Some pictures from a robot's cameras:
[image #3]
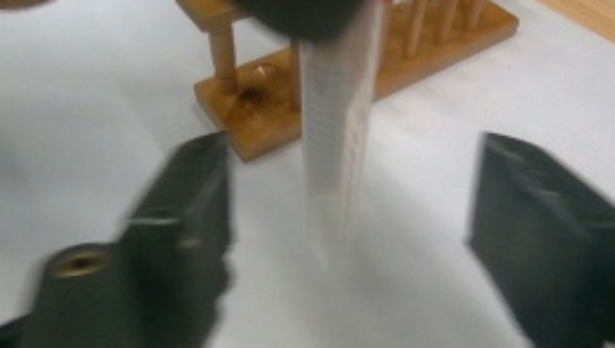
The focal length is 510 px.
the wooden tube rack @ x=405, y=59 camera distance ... 34 cm
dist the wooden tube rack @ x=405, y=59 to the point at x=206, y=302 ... 29 cm
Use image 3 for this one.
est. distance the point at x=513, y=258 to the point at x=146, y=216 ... 6 cm
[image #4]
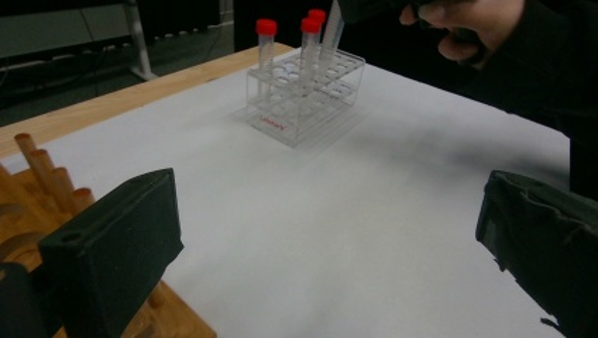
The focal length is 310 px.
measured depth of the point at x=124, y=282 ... 7 cm
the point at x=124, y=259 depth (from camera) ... 7 cm
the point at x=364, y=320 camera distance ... 22 cm
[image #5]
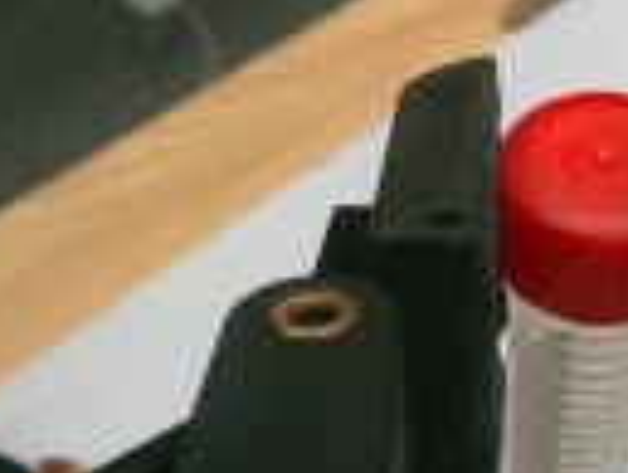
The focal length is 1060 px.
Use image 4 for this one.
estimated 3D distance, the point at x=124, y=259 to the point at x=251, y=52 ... 65 cm
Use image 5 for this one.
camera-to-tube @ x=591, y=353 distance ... 10 cm
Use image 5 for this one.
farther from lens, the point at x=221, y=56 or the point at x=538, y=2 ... the point at x=221, y=56
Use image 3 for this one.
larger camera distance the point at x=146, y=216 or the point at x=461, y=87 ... the point at x=461, y=87
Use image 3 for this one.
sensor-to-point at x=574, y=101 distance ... 34 cm
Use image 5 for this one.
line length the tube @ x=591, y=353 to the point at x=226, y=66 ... 142 cm
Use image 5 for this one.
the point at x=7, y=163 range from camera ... 143 cm
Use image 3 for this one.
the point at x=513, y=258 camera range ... 9 cm
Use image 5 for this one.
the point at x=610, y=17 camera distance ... 46 cm
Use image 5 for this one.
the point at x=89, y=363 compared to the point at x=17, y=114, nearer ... the point at x=89, y=363
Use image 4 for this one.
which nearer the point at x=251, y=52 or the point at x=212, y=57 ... the point at x=251, y=52
